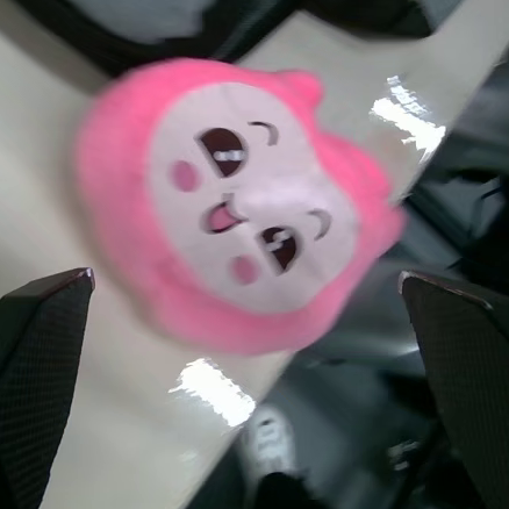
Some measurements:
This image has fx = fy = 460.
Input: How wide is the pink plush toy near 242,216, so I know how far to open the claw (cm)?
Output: Around 9.0 centimetres.
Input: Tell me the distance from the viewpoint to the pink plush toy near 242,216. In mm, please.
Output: Around 149 millimetres.
